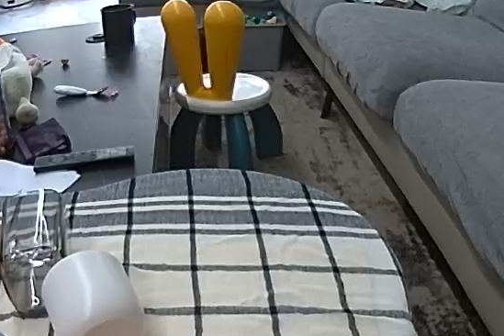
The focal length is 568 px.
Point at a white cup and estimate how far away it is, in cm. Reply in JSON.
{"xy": [93, 305], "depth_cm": 38.0}
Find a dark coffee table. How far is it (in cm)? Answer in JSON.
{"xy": [125, 78], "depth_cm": 119.9}
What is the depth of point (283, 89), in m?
2.20
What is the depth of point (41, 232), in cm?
52.4
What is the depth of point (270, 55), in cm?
238.4
